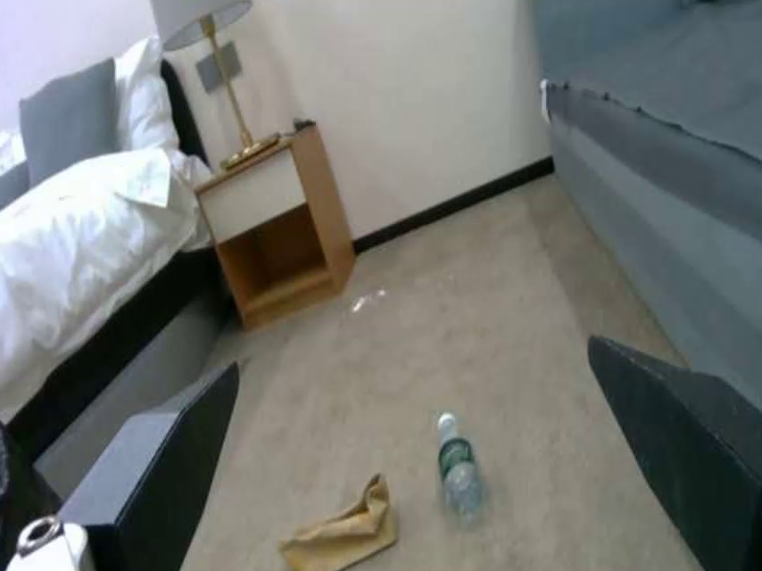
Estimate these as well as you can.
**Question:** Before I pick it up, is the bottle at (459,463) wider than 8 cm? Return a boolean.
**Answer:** False

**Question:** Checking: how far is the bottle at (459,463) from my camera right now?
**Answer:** Its depth is about 0.632 m.

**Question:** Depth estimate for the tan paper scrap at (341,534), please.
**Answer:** The tan paper scrap at (341,534) sits about 0.660 m away.

